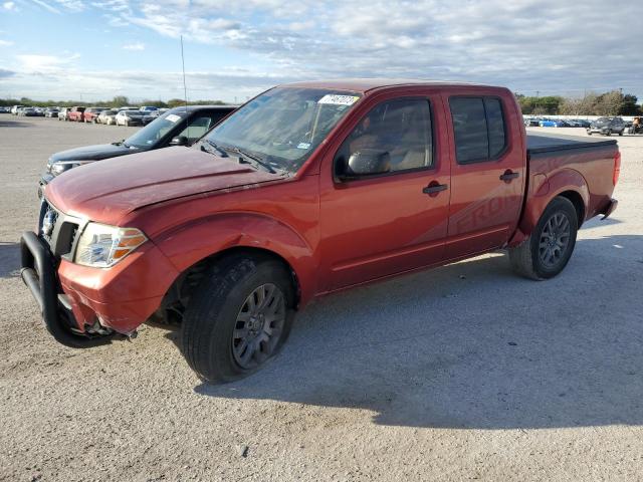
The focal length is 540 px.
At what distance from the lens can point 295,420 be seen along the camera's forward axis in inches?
124

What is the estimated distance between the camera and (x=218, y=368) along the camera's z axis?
3357 millimetres

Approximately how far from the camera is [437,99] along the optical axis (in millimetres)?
4414

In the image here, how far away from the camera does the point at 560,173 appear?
5.42m

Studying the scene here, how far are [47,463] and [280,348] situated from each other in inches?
61.4

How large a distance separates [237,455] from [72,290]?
130 centimetres

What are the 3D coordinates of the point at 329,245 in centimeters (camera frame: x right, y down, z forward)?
(5, 3, 379)

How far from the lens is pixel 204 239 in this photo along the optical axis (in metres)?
3.14

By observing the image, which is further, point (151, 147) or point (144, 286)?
point (151, 147)

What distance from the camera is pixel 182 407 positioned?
323 centimetres

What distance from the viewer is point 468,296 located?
5.14 m

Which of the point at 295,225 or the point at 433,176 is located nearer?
the point at 295,225

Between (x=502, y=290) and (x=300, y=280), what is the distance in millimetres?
2526

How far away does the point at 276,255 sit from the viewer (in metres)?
3.56

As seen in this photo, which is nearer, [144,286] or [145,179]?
[144,286]

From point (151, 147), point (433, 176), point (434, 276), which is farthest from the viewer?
point (151, 147)

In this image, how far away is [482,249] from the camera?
197 inches

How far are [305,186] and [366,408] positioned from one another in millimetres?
1457

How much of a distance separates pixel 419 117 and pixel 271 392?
2.37 m

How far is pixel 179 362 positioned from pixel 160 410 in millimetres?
582

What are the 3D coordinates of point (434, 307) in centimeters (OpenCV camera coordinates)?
(101, 59, 484)

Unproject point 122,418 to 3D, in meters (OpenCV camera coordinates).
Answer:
(-1.14, 1.01, 3.10)

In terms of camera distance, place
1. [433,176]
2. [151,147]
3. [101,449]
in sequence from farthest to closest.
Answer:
[151,147], [433,176], [101,449]
